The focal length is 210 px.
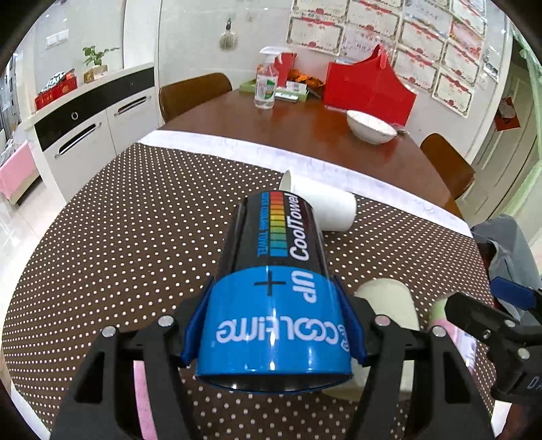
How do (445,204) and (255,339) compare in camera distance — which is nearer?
(255,339)

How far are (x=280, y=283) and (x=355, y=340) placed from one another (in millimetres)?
38

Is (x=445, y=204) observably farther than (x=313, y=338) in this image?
Yes

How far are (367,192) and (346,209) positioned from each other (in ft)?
0.457

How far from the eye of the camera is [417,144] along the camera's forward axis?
0.904 m

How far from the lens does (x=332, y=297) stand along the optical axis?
80mm

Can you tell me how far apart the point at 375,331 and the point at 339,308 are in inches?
0.78

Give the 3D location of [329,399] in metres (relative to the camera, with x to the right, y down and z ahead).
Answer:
(0.051, 0.157, 0.132)

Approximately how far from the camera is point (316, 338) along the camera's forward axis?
62 millimetres

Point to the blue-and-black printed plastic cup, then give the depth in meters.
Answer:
(276, 287), 0.072 meters

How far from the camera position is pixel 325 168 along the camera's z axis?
369 mm

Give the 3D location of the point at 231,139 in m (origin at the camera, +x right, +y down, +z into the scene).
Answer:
(-0.084, -0.175, 0.398)

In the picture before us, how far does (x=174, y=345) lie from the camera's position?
61mm

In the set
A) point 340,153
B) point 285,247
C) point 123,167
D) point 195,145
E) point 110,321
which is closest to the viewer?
point 285,247

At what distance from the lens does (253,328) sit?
6.2cm

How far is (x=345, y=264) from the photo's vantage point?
23.3 centimetres

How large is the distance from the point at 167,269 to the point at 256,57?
3.664 feet

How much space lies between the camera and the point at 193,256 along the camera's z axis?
0.706 ft
